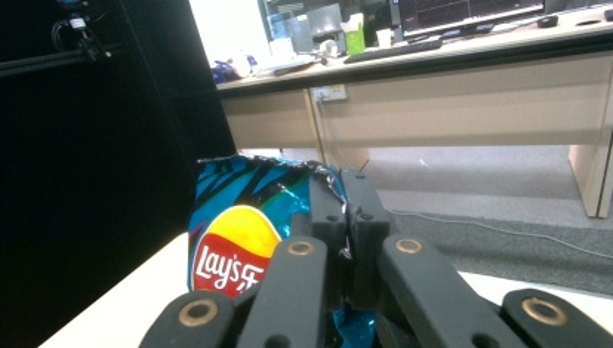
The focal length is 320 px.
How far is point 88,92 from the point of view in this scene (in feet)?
3.866

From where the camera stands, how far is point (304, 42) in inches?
147.82

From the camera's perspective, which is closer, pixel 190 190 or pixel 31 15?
pixel 31 15

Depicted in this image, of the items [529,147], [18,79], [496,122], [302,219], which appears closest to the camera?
[302,219]

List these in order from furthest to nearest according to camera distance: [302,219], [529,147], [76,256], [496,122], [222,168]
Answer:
[529,147] > [496,122] > [76,256] > [222,168] > [302,219]

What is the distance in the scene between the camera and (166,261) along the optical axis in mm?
567

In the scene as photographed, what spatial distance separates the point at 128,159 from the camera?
4.323ft

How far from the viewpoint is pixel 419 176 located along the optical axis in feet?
6.336

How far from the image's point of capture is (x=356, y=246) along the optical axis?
0.082 meters

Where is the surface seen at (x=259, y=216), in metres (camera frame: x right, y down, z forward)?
(-0.020, 0.019, 0.140)

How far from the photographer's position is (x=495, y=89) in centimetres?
125.7

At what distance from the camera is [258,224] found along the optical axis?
5.45 inches

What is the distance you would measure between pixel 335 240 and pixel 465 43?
1414 mm

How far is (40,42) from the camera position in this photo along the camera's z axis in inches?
41.90

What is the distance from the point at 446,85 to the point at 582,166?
0.753 meters

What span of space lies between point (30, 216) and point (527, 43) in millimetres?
1548

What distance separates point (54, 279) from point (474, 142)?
172.1 cm

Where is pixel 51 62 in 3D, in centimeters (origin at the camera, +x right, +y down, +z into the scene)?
(-85.1, -37.0, 106.8)

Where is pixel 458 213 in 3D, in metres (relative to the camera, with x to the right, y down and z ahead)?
(0.734, 0.194, 1.550)

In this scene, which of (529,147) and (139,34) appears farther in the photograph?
(529,147)

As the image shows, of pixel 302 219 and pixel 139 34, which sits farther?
pixel 139 34

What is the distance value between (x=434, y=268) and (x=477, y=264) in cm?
141.1

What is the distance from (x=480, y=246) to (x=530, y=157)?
0.859m
